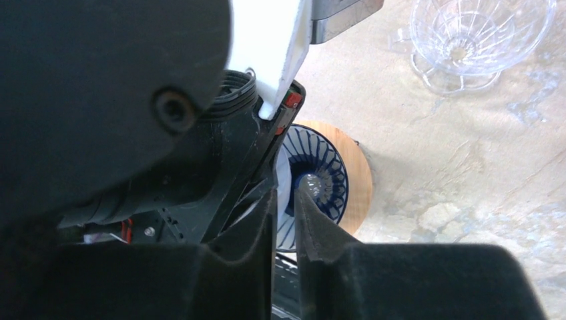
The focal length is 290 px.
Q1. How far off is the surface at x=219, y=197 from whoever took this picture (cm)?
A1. Maybe 12.4cm.

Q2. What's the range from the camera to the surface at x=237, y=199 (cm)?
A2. 12.9cm.

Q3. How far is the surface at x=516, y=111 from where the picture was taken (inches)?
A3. It's about 11.7in away.

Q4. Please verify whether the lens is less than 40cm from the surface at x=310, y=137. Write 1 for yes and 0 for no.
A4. 1

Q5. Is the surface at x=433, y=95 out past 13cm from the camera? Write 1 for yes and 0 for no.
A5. 1

